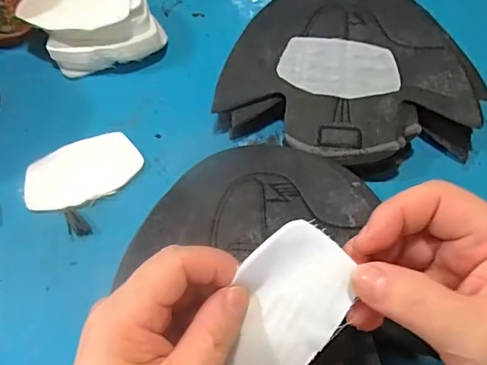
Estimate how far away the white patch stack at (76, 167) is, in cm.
37.7
